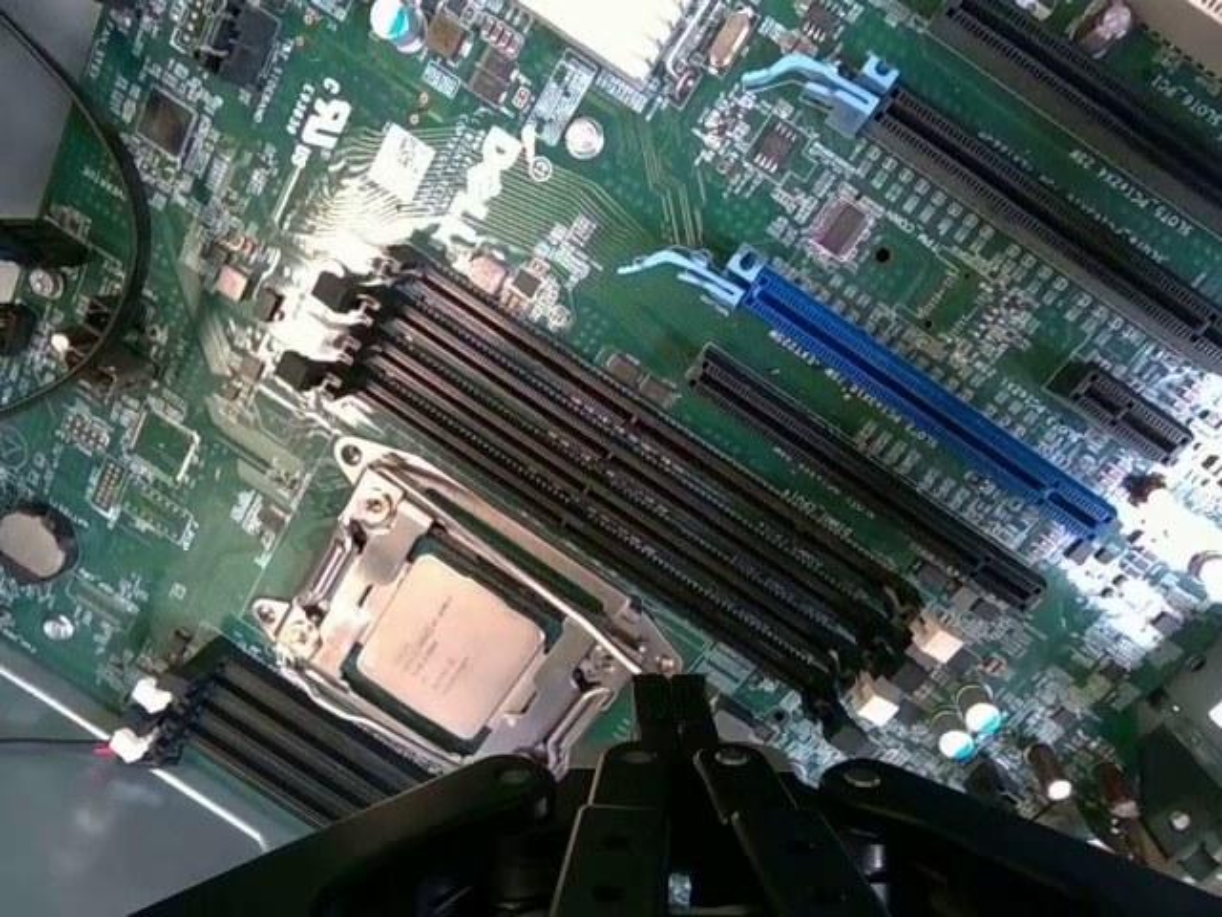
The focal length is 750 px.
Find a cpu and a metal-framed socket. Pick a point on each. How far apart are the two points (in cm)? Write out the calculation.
Cpu: pixel (443, 646), depth: about 18.8 cm
Metal-framed socket: pixel (340, 575), depth: about 19.1 cm
Offset across the image: about 3.2 cm
Depth offset = 19.1 - 18.8 = 0.3 cm
Total distance = sqrt(offset across the image^2 + depth offset^2) = sqrt(3.2^2 + 0.3^2) = 3.2 cm
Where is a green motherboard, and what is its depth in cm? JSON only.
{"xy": [631, 228], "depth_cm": 16.0}
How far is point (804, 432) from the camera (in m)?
0.157
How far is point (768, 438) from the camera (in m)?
0.159
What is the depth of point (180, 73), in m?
0.165
